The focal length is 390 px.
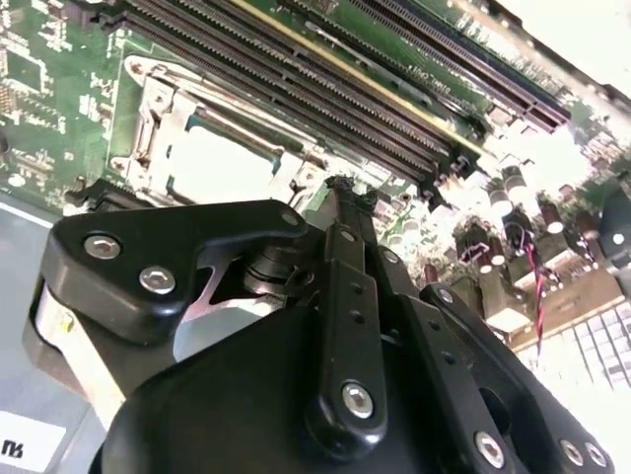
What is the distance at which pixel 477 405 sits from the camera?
7.2 cm

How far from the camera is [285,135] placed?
0.165 metres

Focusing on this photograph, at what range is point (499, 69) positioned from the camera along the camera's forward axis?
0.418ft

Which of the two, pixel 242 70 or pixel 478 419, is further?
pixel 242 70

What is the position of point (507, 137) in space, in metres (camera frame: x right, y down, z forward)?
(0.076, -0.038, 0.152)

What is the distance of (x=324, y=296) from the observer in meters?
0.088

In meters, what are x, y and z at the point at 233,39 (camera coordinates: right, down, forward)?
(-0.029, -0.069, 0.139)

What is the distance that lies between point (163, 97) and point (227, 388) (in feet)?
0.431

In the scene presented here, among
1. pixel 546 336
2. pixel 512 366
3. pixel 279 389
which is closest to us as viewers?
pixel 279 389

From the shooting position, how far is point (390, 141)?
15.6cm

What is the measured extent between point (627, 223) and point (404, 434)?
0.503ft

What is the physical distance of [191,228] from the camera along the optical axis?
0.297ft

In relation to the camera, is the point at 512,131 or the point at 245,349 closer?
the point at 245,349

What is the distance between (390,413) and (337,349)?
16 millimetres

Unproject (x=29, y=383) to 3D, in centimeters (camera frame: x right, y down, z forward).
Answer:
(-13.1, 6.8, 17.8)

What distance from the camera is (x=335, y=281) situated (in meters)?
0.091

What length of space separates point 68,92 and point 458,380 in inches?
7.36

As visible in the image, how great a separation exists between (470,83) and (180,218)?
11.2cm

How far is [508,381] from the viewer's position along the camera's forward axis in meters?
0.092

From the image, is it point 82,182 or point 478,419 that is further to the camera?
point 82,182

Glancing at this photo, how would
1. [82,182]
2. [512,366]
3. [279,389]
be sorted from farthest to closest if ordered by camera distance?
[82,182], [512,366], [279,389]

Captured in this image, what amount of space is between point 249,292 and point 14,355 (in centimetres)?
14.8

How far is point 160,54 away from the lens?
150 millimetres
